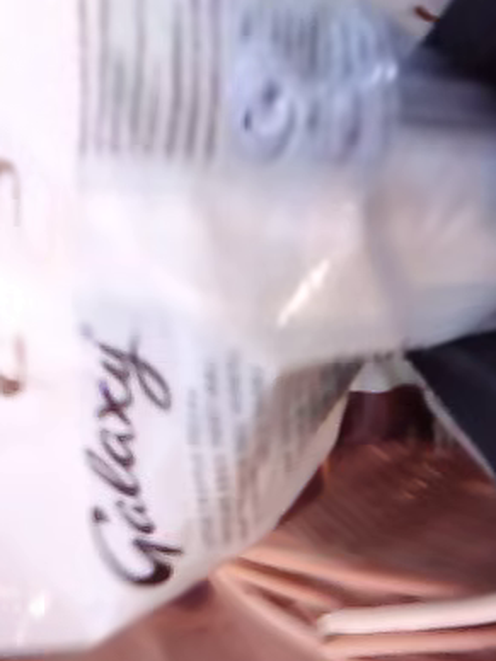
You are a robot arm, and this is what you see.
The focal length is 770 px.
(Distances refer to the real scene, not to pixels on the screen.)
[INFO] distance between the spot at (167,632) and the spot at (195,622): 0.7 in
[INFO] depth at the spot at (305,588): 5.9 in
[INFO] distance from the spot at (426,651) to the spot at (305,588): 0.9 in
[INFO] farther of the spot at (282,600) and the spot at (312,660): the spot at (312,660)
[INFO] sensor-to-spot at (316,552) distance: 5.9 in
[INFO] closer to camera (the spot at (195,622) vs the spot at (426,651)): the spot at (426,651)
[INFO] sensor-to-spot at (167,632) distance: 13.7 in
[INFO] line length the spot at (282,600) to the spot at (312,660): 6.3 in
